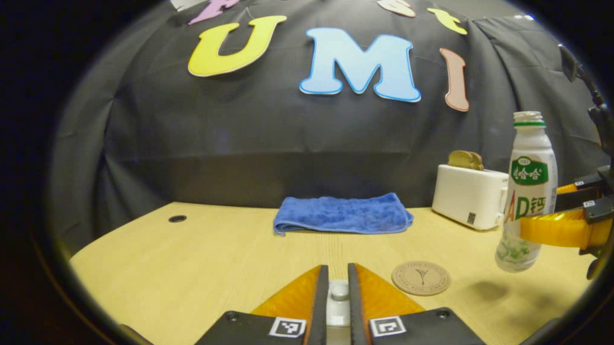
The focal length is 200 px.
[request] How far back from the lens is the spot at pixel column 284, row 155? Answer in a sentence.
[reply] The spot at pixel column 284, row 155 appears at a camera distance of 56.7 cm.
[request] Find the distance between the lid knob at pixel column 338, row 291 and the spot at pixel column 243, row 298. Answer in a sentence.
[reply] The estimated distance from the spot at pixel column 243, row 298 to the lid knob at pixel column 338, row 291 is 17.8 cm.
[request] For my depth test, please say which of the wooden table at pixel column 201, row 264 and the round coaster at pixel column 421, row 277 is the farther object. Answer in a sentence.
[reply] Of the pair the wooden table at pixel column 201, row 264 and the round coaster at pixel column 421, row 277, the one farther out is the wooden table.
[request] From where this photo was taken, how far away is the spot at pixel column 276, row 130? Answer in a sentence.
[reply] The spot at pixel column 276, row 130 appears at a camera distance of 55.8 cm.
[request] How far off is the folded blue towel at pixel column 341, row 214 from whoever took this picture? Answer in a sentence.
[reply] Looking through the camera, the folded blue towel at pixel column 341, row 214 is about 47.1 cm away.
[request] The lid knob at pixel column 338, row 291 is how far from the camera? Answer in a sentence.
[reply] In camera coordinates, the lid knob at pixel column 338, row 291 has a depth of 9.7 cm.
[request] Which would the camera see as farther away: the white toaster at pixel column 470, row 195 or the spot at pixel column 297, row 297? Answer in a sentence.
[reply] In terms of distance to the camera, between the white toaster at pixel column 470, row 195 and the spot at pixel column 297, row 297 the larger belongs to the white toaster at pixel column 470, row 195.
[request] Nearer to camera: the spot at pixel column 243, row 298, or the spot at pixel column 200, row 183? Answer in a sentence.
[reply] Weighing the spot at pixel column 243, row 298 against the spot at pixel column 200, row 183 for camera distance, the nearer is the spot at pixel column 243, row 298.
